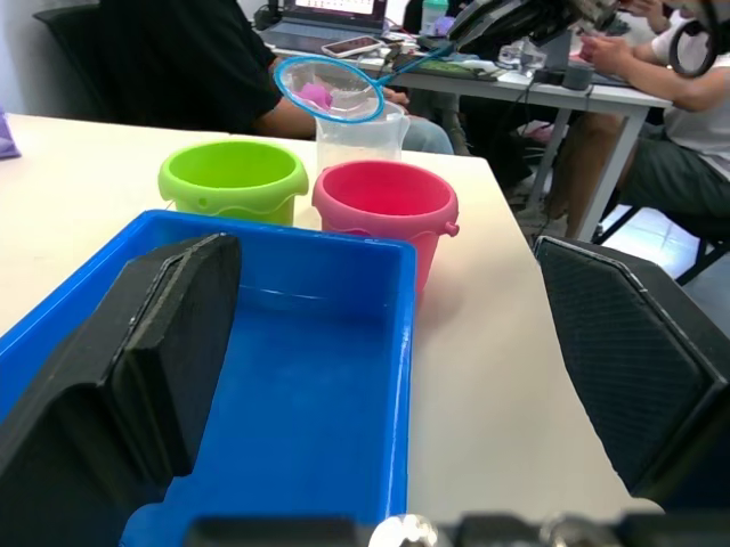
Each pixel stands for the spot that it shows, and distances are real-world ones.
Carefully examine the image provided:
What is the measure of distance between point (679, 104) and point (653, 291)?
1.36 metres

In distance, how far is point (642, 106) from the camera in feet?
3.54

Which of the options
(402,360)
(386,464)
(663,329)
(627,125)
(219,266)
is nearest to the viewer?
(663,329)

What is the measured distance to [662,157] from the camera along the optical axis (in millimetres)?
1190

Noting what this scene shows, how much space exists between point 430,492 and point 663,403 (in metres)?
0.20

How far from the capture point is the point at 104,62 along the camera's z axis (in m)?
0.81

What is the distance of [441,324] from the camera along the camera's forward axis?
13.76 inches

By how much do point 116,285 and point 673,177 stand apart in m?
1.45

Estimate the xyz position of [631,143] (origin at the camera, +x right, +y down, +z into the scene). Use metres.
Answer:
(0.697, -0.332, 1.134)

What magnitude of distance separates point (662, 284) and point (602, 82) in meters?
1.33

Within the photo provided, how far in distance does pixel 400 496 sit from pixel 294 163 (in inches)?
10.96

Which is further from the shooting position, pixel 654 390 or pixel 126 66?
pixel 126 66

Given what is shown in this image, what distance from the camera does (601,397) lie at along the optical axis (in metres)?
0.08

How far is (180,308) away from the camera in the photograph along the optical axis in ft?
0.21

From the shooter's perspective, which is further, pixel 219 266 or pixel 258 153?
pixel 258 153

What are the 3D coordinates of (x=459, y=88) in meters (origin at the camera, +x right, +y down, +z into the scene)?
(0.241, -0.451, 1.092)

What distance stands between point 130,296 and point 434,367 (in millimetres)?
266

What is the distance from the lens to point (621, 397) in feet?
0.23

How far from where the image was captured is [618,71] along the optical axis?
114.8cm

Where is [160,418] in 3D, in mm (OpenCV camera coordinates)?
(-28, 21, 63)

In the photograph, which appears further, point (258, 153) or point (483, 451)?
point (258, 153)

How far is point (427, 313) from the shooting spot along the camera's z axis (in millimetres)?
357

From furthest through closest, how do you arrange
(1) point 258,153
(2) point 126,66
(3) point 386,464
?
(2) point 126,66 → (1) point 258,153 → (3) point 386,464
